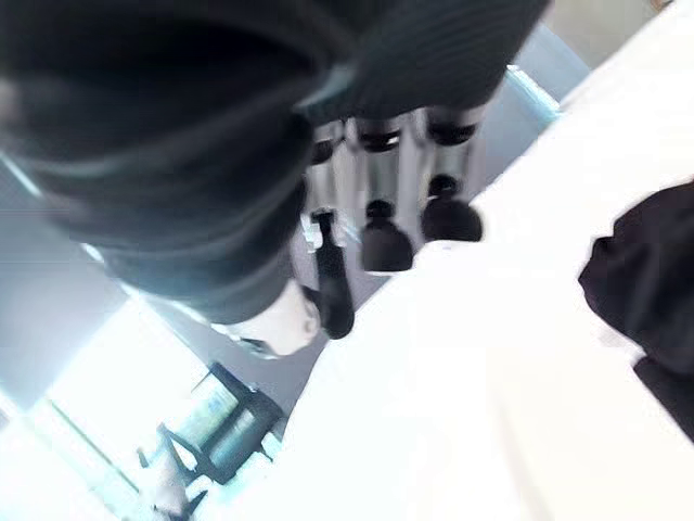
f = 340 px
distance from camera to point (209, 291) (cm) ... 8.1
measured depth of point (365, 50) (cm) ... 6.5
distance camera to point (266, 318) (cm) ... 10.6
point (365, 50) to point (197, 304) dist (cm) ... 6.6
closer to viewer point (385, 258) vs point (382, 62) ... point (382, 62)
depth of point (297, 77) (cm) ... 5.6
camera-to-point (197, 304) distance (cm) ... 8.3
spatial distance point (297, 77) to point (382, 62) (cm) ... 2.4
